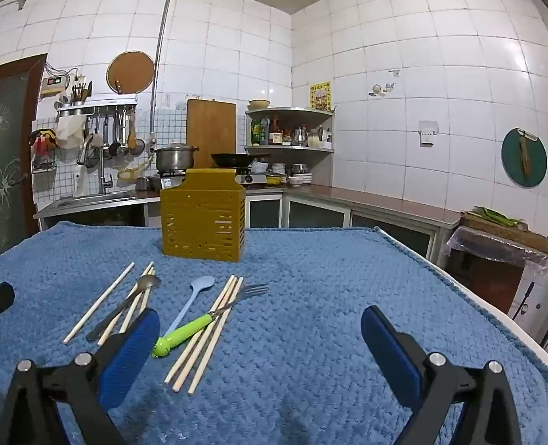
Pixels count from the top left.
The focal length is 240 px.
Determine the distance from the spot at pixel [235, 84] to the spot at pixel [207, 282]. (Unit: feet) around 6.5 feet
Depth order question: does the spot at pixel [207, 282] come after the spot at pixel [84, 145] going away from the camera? no
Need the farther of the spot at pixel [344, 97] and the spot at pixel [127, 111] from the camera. the spot at pixel [344, 97]
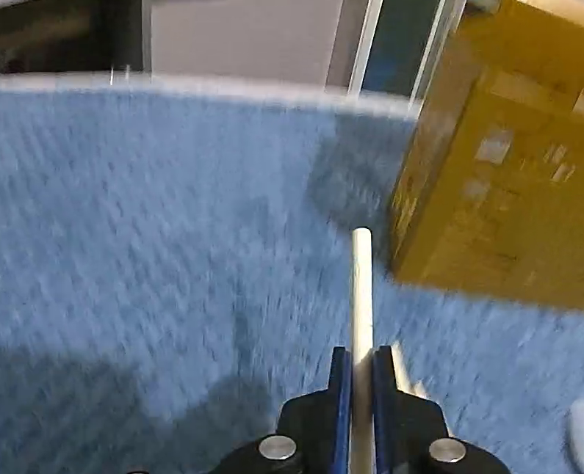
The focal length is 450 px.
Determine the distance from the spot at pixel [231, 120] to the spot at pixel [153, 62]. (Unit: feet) around 2.4 feet
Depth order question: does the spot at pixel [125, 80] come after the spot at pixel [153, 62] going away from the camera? no
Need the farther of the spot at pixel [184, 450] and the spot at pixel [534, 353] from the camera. the spot at pixel [534, 353]
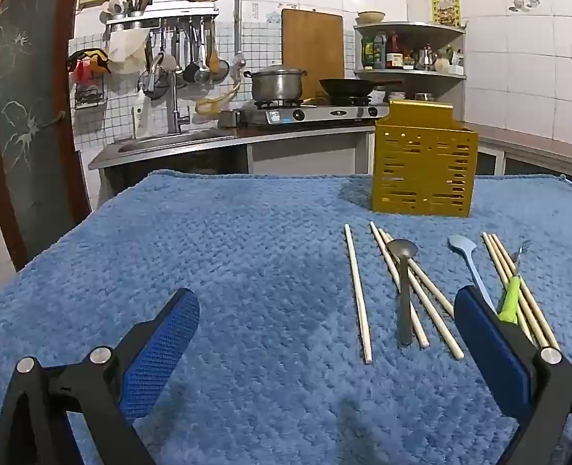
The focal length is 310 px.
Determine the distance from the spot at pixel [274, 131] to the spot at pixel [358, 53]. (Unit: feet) around 3.6 feet
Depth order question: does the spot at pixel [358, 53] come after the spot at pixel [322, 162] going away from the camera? yes
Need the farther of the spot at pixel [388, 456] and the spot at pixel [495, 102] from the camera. the spot at pixel [495, 102]
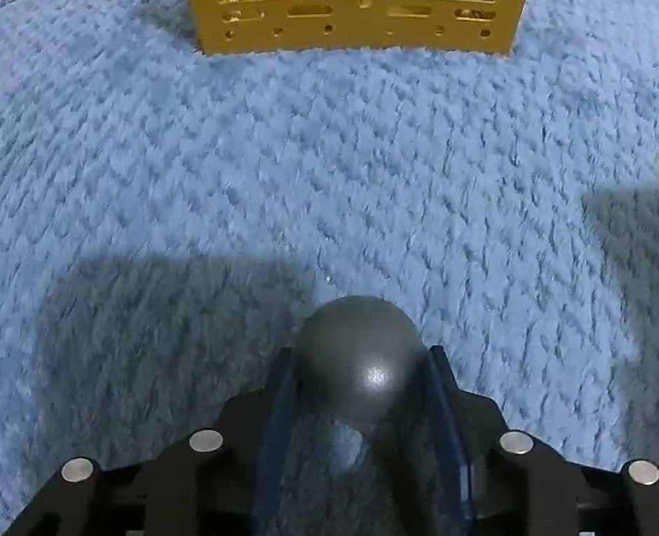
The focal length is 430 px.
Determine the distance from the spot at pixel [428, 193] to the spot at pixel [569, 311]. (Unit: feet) around 0.2 feet
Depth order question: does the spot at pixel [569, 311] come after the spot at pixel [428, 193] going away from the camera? no
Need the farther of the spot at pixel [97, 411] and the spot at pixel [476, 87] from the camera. the spot at pixel [476, 87]
